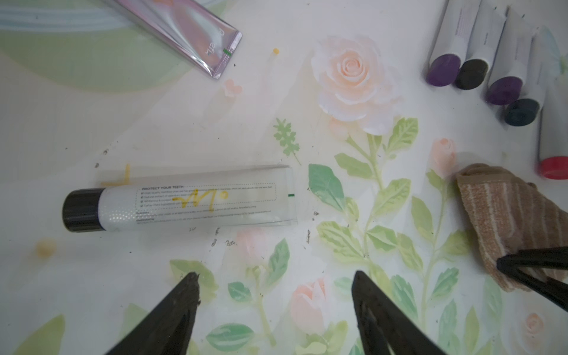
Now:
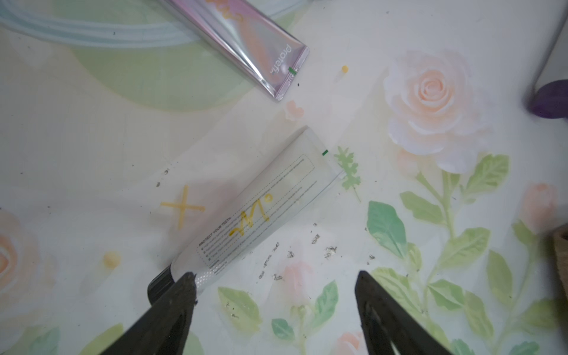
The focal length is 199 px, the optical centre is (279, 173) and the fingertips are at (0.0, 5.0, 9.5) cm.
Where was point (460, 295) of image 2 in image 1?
[393, 237]
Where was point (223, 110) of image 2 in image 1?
[161, 90]
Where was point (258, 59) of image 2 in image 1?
[193, 41]
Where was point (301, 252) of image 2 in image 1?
[250, 217]
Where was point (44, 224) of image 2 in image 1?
out of view
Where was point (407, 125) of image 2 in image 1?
[334, 97]
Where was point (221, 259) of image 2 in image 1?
[168, 228]
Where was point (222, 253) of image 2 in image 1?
[168, 220]
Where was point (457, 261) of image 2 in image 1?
[387, 208]
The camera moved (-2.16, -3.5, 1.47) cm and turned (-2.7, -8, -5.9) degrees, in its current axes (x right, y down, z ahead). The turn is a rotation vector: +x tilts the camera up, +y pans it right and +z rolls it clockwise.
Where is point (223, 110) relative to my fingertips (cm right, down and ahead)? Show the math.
In image 1: (161, 90)
Lens distortion: small
Corrected for the turn = (161, 90) rotated by (2.7, 8, 5.9) degrees = (203, 75)
Parallax in y = 75 - 110 = -35 px
Pixels from centre = 75 - 173 = -98 px
Depth = (focal length * move down - pixels from centre * move ahead) / parallax = (199 * (-3.5) - (-98) * 1.47) / (-35) = (-696.5 - (-144.06)) / (-35) = -552.44 / (-35) = 15.8 cm
Right of the camera ≈ -4.4 cm
Down from the camera ≈ -4.7 cm
From the fingertips = (right, down, depth) - fingertips = (-4.4, -4.7, 15.8) - (0.0, 5.0, 9.5) = (-4.4, -9.7, 6.3) cm
Would the fingertips close on that exact spot? no
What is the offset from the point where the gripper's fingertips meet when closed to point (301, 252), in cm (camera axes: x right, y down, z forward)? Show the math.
In image 1: (250, 217)
Lens distortion: small
Corrected for the turn = (250, 217) rotated by (2.7, 8, 5.9) degrees = (274, 205)
Parallax in y = 205 - 252 = -47 px
Pixels from centre = 205 - 173 = 32 px
Depth = (focal length * move down - pixels from centre * move ahead) / parallax = (199 * (-3.5) - 32 * 1.47) / (-47) = (-696.5 - 47.04) / (-47) = -743.54 / (-47) = 15.8 cm
Right of the camera ≈ 1.7 cm
Down from the camera ≈ 5.9 cm
From the fingertips = (right, down, depth) - fingertips = (1.7, 5.9, 15.8) - (0.0, 5.0, 9.5) = (1.7, 0.9, 6.3) cm
Would the fingertips close on that exact spot? no
